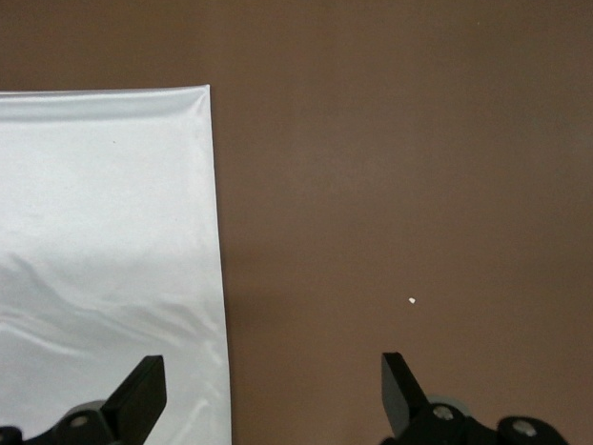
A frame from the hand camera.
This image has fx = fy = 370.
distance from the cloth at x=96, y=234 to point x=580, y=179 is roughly 78.0 cm
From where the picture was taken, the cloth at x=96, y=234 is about 56.1 cm away.
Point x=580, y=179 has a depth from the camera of 60.2 cm.
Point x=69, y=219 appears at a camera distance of 55.7 cm.
